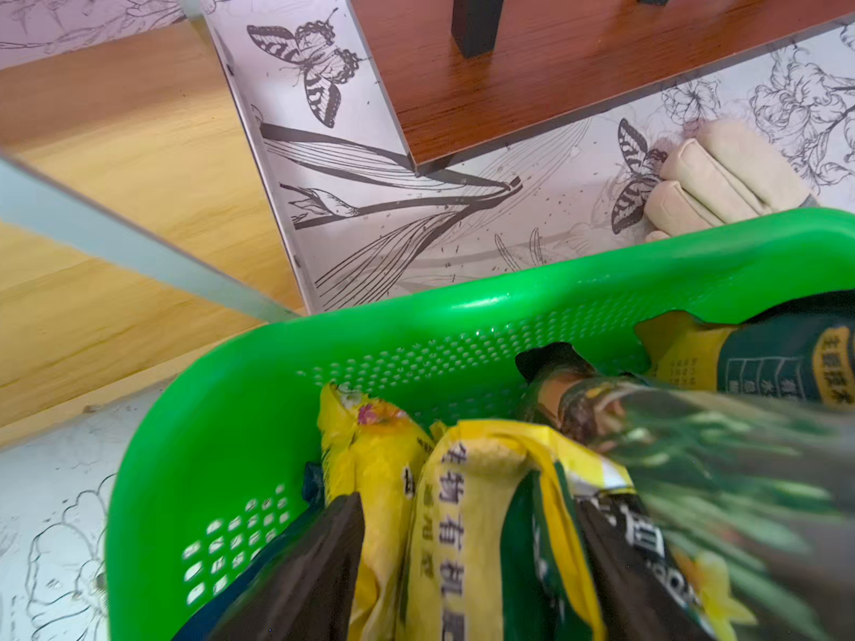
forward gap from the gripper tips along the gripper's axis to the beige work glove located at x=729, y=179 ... 9 inches
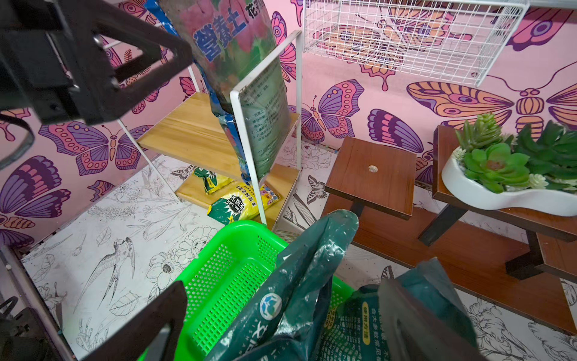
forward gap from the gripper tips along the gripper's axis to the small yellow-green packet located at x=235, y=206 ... 13 inches
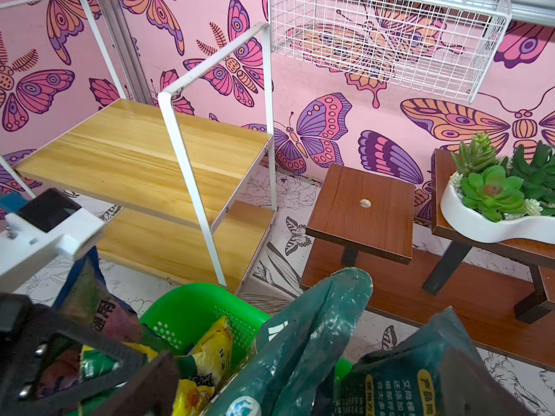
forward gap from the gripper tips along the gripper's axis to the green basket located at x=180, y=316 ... 9 inches
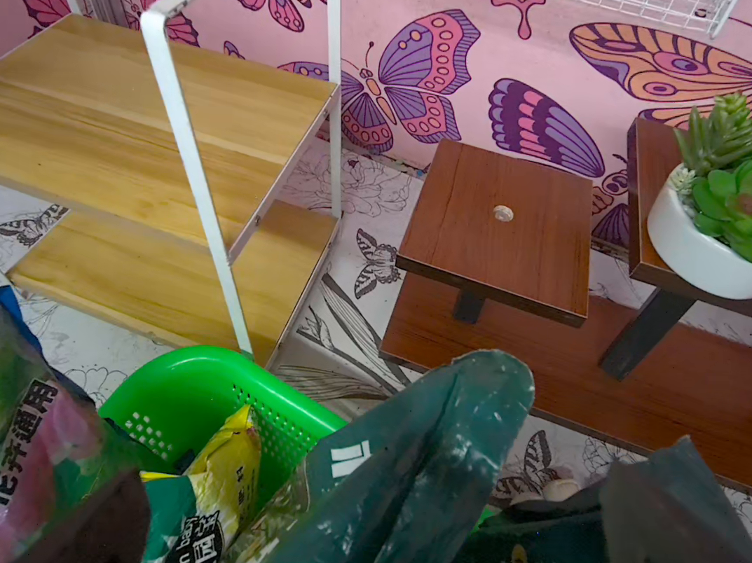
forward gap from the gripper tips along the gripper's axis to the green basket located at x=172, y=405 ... 9 inches
